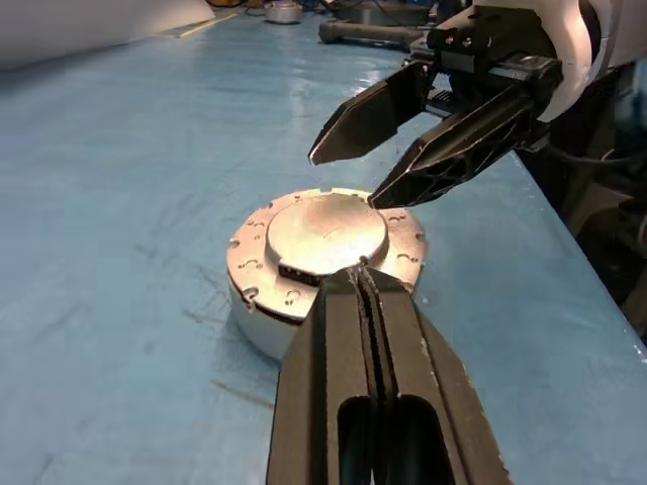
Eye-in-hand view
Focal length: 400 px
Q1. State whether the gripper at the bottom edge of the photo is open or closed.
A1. Closed

Q2. State how much farther from the camera the surface at (204, 141) is than the surface at (313, 271). Reply in plain English.
A2. About 22.2 centimetres further away.

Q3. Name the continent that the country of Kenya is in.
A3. Africa

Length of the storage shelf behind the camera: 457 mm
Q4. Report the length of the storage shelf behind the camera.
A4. The storage shelf behind the camera is 457 mm long.

Q5. What is the range offset of the surface at (238, 173) behind the surface at (431, 338)? Reply in plain English.
A5. By about 25.7 centimetres.

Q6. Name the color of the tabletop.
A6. Blue

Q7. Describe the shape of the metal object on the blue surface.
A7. Round, like a short cylinder

